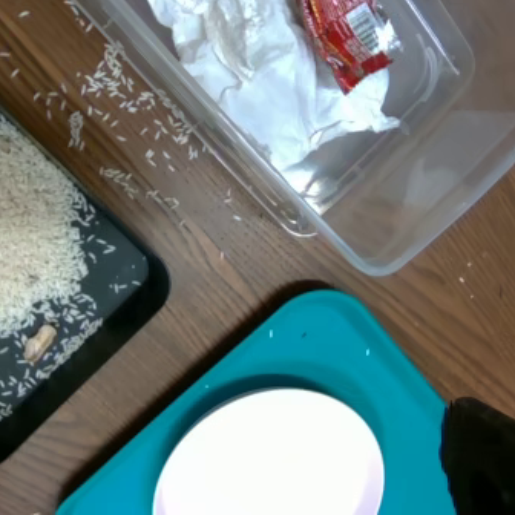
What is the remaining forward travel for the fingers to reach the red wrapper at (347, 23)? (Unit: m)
The red wrapper at (347, 23): 0.272 metres.
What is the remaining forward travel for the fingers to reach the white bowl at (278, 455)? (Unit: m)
The white bowl at (278, 455): 0.208 metres.
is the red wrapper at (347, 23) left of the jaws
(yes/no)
No
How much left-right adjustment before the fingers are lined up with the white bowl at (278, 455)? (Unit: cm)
5.5 centimetres right to line up with the white bowl at (278, 455).
